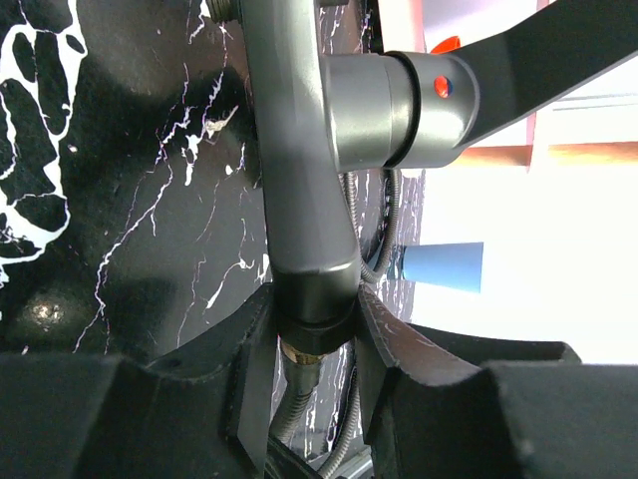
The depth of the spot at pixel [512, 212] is 81.1 cm.
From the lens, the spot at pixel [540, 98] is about 18.8 cm away.
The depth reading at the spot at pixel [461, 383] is 4.0 cm.
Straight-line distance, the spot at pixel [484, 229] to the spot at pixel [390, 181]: 37.6 cm.
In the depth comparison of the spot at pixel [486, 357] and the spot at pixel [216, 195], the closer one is the spot at pixel [486, 357].
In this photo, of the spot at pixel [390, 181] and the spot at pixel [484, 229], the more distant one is the spot at pixel [484, 229].
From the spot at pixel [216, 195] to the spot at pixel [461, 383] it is 19.5 cm.
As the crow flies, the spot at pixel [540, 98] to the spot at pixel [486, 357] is 12.7 cm.
